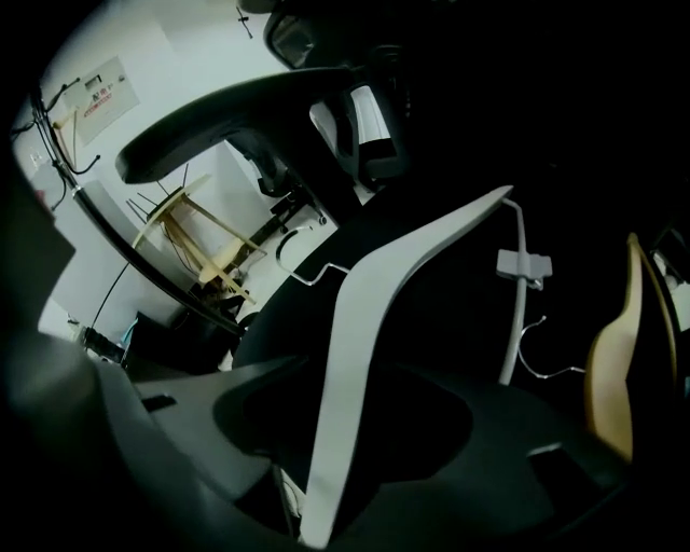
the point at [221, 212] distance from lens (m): 1.110
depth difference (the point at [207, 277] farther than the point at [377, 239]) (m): 0.679
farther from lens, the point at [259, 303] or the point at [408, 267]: point at [259, 303]
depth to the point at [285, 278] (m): 1.010
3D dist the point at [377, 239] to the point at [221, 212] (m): 1.476
